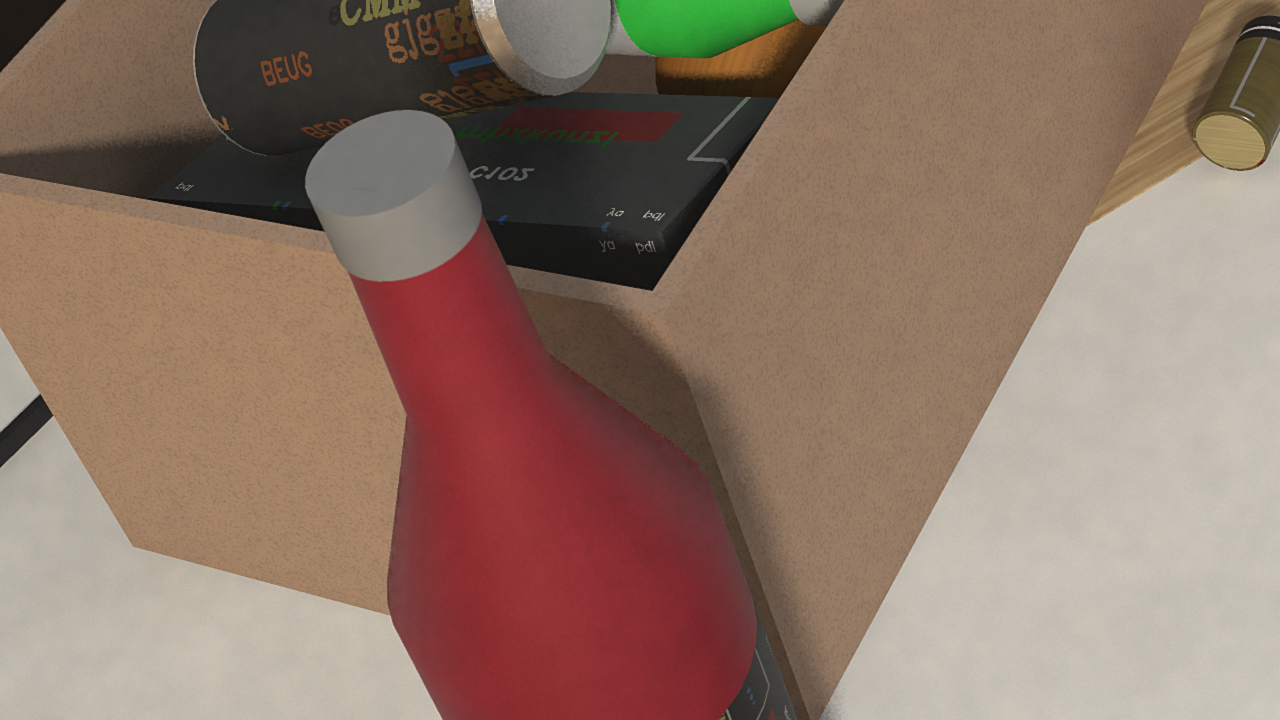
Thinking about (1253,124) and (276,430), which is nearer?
(276,430)

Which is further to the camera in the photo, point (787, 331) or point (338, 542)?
point (338, 542)

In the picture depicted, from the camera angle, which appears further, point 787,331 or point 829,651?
point 829,651

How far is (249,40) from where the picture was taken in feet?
2.56

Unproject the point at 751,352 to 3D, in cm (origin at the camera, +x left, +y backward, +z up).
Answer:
(-2.9, -68.9, 0.2)

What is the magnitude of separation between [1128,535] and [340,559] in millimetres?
242

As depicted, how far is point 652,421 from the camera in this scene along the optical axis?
0.68 m

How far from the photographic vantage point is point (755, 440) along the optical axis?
700 mm

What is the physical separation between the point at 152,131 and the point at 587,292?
0.25 m

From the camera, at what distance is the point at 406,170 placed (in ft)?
1.64

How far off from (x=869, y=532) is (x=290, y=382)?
17.3cm

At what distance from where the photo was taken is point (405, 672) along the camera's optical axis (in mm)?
820

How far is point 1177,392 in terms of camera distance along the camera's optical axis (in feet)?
2.68

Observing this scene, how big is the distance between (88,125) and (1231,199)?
14.59 inches

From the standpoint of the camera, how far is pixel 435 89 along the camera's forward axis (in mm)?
739

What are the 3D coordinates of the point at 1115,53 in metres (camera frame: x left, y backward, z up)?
(-0.157, -0.874, 0.101)

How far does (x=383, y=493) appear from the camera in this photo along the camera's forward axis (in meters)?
0.78
